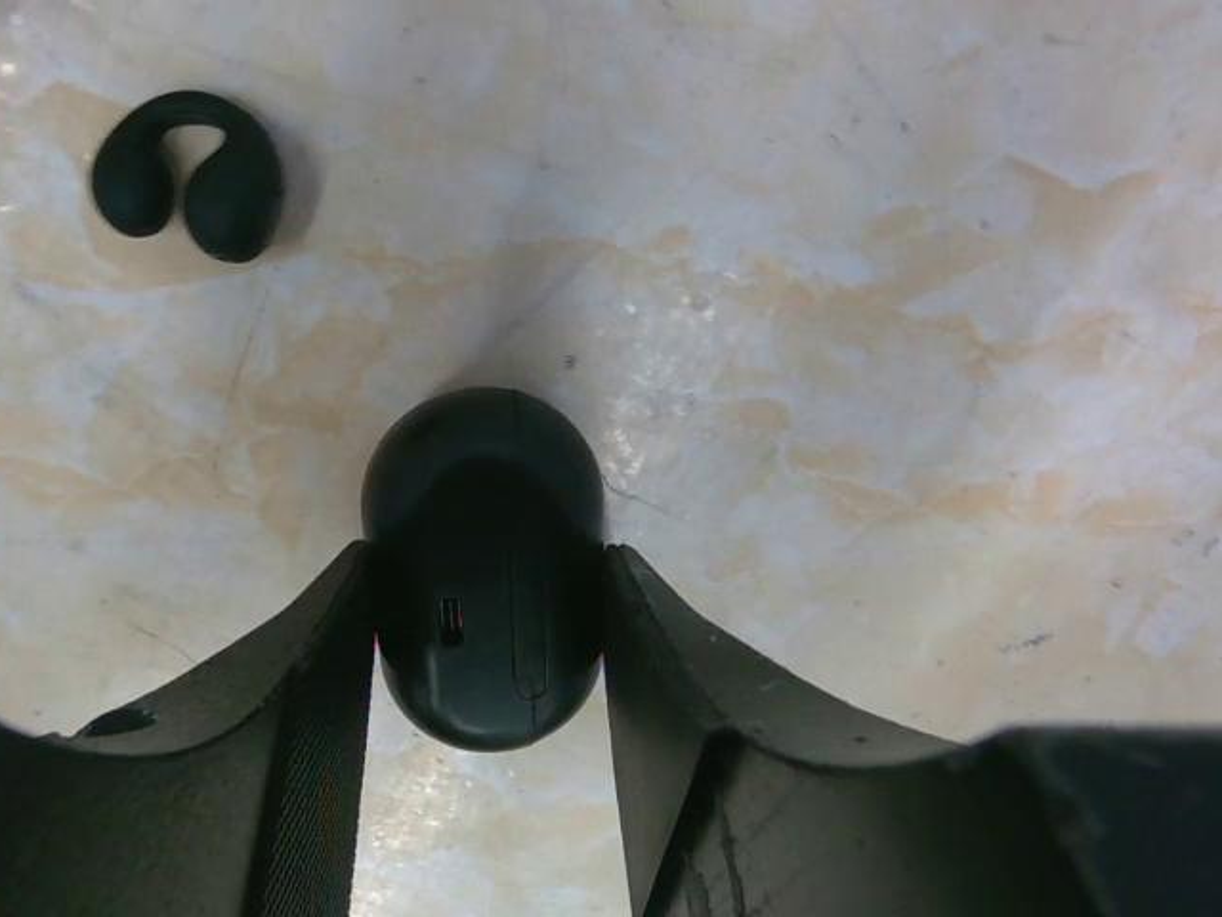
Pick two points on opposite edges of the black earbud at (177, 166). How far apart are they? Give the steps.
Real size ≈ 2.5 cm
Endpoints: (101, 146), (282, 194)
Size in pixels = √((282 - 101)² + (194 - 146)²) = 187 px
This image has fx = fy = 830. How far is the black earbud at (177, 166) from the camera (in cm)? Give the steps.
Distance = focal length · real size / size in pixels = 830 · 2.5 / 187 = 11.1 cm
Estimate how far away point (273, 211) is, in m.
0.12
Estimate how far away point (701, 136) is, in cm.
13.0
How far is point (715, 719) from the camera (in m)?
0.07
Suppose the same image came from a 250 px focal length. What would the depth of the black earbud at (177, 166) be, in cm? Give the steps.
Distance = focal length · real size / size in pixels = 250 · 2.5 / 187 = 3.3 cm
